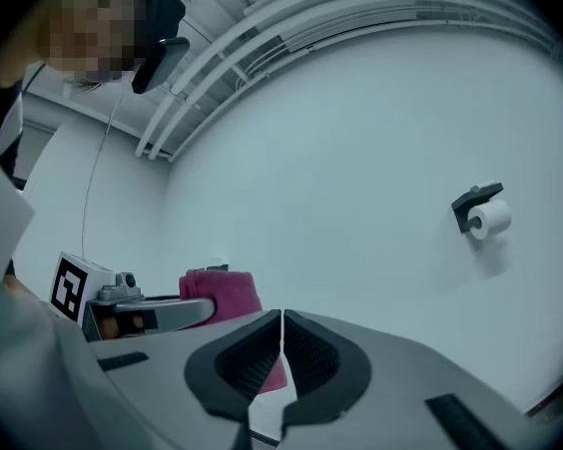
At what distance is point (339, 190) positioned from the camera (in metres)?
0.528

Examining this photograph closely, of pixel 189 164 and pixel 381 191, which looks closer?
pixel 381 191

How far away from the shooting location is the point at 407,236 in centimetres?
37.8

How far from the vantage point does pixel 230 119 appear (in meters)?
1.146

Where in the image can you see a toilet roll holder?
(462, 213)

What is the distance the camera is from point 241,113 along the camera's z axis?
3.523 ft

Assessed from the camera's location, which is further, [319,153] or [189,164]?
[189,164]

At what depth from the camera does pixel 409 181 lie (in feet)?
1.327

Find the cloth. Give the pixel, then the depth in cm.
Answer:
[224,292], 15.1 cm

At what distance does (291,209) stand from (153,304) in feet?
1.813

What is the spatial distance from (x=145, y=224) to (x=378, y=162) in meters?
2.028

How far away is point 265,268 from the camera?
61.3 cm

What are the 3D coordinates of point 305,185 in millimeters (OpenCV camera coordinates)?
(100, -165, 606)

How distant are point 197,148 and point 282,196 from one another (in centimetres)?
131.2

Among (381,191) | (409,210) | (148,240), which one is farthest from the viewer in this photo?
(148,240)

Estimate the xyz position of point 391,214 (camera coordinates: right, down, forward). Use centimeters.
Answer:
(35.3, -4.0, 41.9)

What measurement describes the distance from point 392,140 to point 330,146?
24.9cm

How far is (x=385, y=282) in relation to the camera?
38.2 cm

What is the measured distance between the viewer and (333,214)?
1.707 feet
